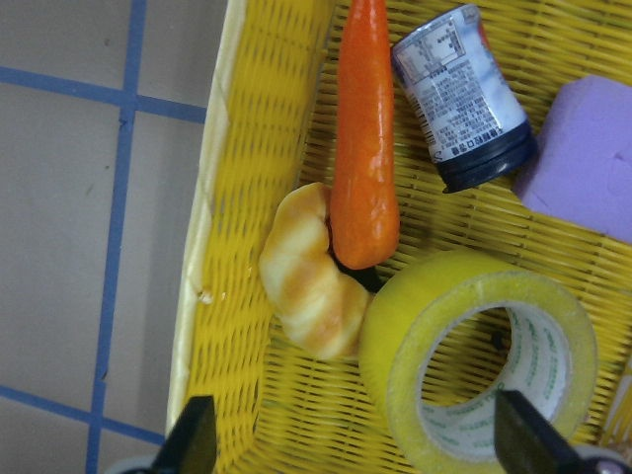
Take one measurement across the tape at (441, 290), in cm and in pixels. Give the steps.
Actual size ≈ 10.5 cm
Opposite edges: (379, 409), (577, 303)
Size in pixels = sqrt((577 - 379)^2 + (409 - 303)^2) = 225 px
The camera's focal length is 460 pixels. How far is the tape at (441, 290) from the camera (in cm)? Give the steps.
Depth = focal length * actual size / size in pixels = 460 * 10.5 / 225 = 21.5 cm
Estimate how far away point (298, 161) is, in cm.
27.1
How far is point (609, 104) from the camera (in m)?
0.194
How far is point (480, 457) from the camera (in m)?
0.222
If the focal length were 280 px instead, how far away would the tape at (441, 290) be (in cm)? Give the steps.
Depth = focal length * actual size / size in pixels = 280 * 10.5 / 225 = 13.1 cm
